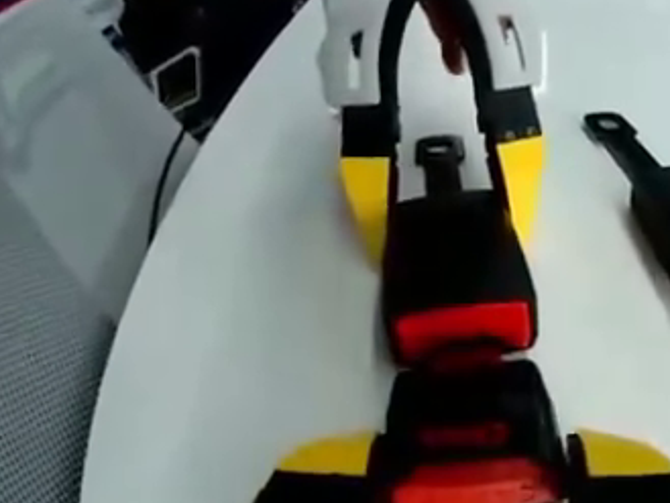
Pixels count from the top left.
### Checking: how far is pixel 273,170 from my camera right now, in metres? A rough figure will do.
0.28 metres.

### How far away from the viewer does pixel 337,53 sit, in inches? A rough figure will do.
7 inches.

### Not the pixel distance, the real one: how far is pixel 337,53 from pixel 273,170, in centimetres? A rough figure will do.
12 centimetres.

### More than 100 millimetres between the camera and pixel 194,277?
Yes.

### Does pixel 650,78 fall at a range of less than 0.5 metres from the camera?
Yes.

